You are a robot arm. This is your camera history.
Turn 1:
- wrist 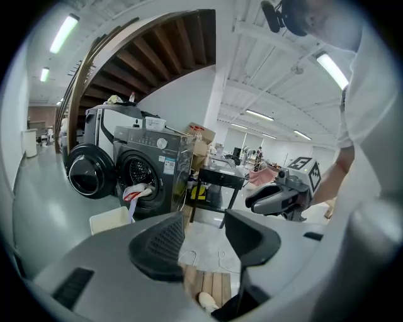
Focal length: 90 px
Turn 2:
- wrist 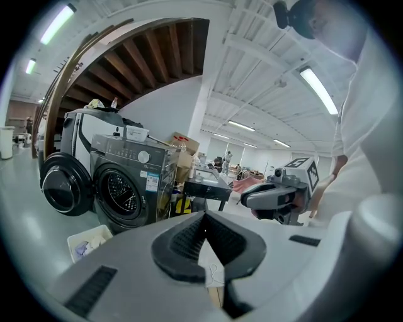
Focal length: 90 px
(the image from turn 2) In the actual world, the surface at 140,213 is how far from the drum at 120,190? 19.3 inches
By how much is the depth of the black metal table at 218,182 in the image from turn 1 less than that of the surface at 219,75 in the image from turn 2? 25.9 inches
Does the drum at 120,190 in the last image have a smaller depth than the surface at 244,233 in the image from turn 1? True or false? false
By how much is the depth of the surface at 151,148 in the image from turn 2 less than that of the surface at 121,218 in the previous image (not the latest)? 7.1 inches
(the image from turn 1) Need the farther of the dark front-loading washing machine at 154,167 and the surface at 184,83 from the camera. the surface at 184,83
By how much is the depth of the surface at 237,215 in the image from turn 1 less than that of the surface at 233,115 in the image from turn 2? 126.5 inches
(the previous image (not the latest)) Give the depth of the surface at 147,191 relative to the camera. 28.4 inches
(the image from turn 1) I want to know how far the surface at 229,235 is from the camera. 3.2 inches
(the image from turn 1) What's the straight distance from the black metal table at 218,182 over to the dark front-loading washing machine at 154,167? 26.5 inches
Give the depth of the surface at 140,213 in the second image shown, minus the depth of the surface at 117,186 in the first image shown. -6.8 inches
